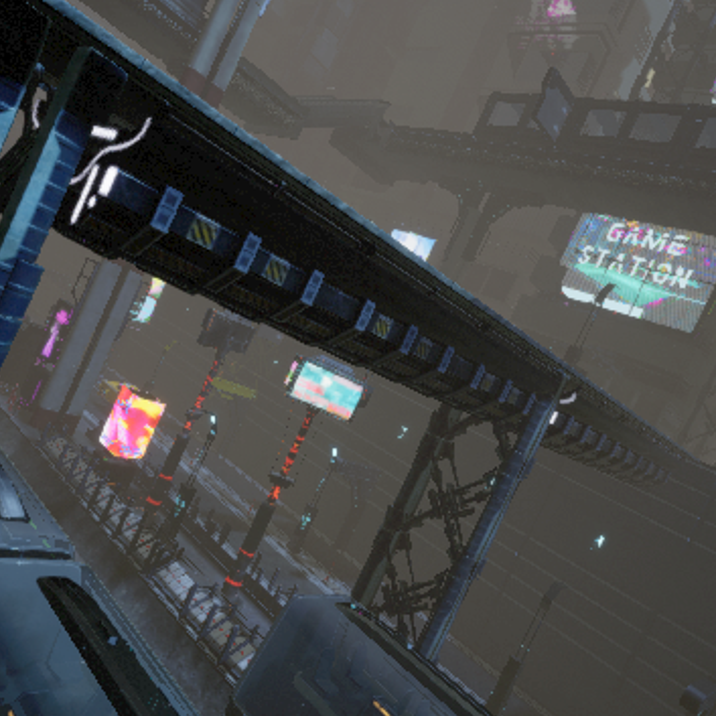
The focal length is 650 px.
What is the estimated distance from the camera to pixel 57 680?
33.1 ft

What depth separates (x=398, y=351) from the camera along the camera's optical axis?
11.9m

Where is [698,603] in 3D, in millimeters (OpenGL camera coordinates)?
(13074, -9459, -24625)

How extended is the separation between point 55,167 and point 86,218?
2.61ft

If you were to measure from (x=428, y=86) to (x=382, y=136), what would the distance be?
24012 mm

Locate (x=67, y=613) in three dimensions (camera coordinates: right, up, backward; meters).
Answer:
(-4.21, -3.72, -9.24)

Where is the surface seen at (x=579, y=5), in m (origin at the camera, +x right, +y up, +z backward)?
(18.46, 29.40, -55.62)

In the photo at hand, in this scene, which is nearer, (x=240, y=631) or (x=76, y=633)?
(x=76, y=633)

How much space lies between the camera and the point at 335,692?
13584mm

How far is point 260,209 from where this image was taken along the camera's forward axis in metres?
8.77

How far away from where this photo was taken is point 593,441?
19.7m

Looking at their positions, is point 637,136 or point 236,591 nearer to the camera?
point 236,591

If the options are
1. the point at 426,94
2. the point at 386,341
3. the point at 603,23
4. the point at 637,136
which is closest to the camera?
the point at 386,341

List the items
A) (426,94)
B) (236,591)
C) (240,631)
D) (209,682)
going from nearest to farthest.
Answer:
(209,682) → (240,631) → (236,591) → (426,94)

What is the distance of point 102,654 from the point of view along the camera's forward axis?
8.57 meters

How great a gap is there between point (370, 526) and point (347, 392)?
1440 cm

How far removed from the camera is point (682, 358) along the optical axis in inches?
1481

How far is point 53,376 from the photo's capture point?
3186 cm

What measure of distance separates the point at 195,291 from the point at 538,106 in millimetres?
28378

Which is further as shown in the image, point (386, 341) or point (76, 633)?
point (386, 341)

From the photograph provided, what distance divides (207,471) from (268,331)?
9588 millimetres

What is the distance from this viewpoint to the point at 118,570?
75.0 feet

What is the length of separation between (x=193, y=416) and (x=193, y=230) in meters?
19.8
